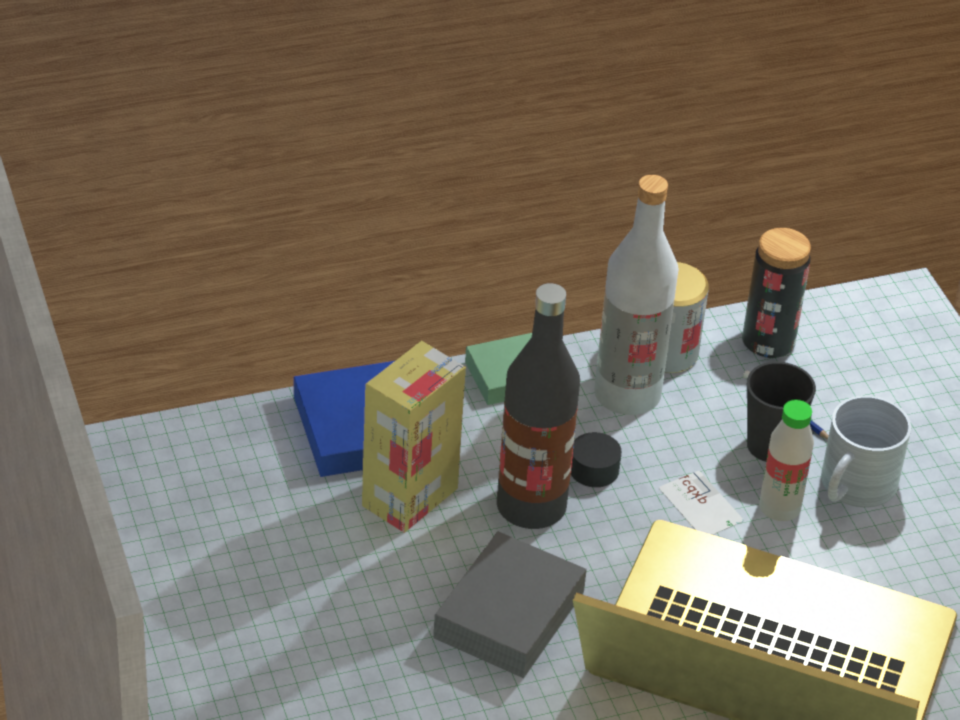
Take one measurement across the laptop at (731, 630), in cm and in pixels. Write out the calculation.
Real span ≈ 33.2 cm
Endpoints: (619, 596), (932, 692)
Span in the image = √((932 - 619)² + (692 - 596)²) = 327 px
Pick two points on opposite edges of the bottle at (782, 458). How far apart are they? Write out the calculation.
Real span ≈ 4.5 cm
Endpoints: (767, 456), (809, 464)
Span in the image = √((809 - 767)² + (464 - 456)²) = 43 px
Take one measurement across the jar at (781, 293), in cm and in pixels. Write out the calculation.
Real span ≈ 6.0 cm
Endpoints: (750, 288), (803, 297)
Span in the image = √((803 - 750)² + (297 - 288)²) = 54 px
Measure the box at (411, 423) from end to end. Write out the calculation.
Real span ≈ 20.5 cm
Endpoints: (405, 531), (417, 344)
Span in the image = √((417 - 405)² + (531 - 344)²) = 187 px
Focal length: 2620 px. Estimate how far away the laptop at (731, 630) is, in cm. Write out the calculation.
Distance = focal length · real span / span in the image = 2620 · 33.2 / 327 = 266.0 cm
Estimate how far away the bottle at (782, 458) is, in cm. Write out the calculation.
Distance = focal length · real span / span in the image = 2620 · 4.5 / 43 = 274.2 cm
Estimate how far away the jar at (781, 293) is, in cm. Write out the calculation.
Distance = focal length · real span / span in the image = 2620 · 6.0 / 54 = 291.1 cm
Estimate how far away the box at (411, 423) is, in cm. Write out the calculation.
Distance = focal length · real span / span in the image = 2620 · 20.5 / 187 = 287.2 cm
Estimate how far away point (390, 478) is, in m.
2.739
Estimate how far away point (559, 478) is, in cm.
275.1
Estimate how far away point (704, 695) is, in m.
2.577
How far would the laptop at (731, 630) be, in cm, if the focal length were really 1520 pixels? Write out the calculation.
Distance = focal length · real span / span in the image = 1520 · 33.2 / 327 = 154.3 cm
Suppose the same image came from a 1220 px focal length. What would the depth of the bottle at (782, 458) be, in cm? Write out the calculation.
Distance = focal length · real span / span in the image = 1220 · 4.5 / 43 = 127.7 cm
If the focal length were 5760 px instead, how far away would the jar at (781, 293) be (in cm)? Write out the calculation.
Distance = focal length · real span / span in the image = 5760 · 6.0 / 54 = 640.0 cm
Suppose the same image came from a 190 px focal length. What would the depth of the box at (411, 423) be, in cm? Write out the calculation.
Distance = focal length · real span / span in the image = 190 · 20.5 / 187 = 20.8 cm
